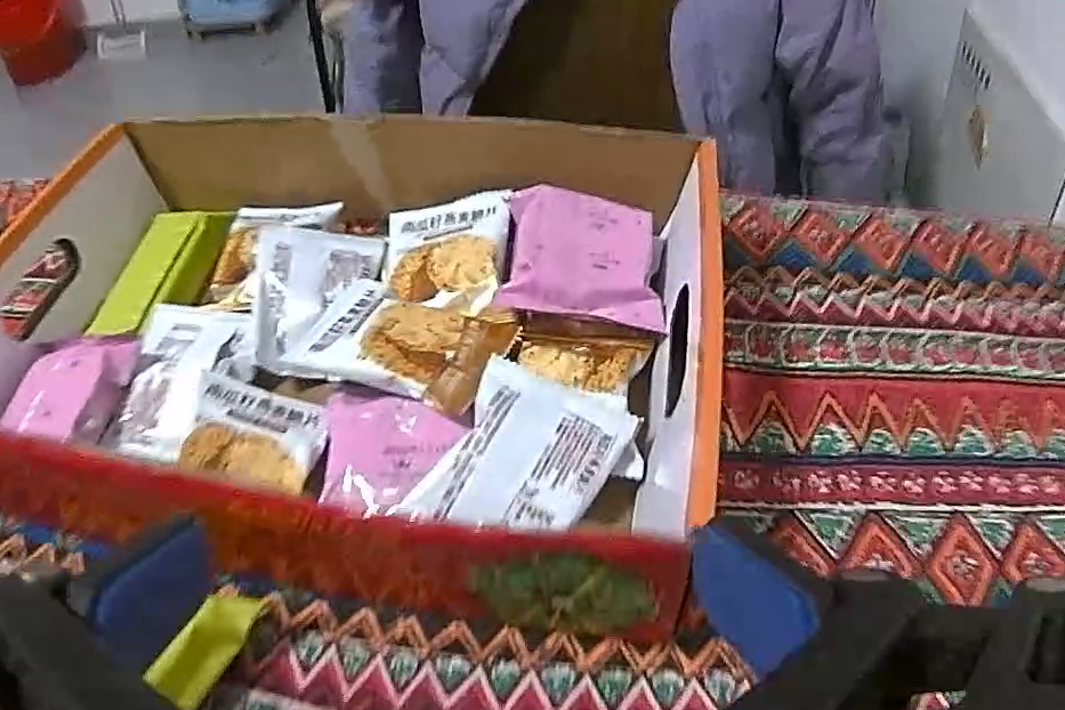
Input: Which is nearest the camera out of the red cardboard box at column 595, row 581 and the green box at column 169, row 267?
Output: Should be the red cardboard box.
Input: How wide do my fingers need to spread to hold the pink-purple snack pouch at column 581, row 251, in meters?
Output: It's about 0.063 meters across.
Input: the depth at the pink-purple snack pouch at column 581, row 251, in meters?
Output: About 0.381 meters.
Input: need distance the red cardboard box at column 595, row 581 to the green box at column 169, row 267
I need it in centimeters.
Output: That's roughly 28.0 centimeters.
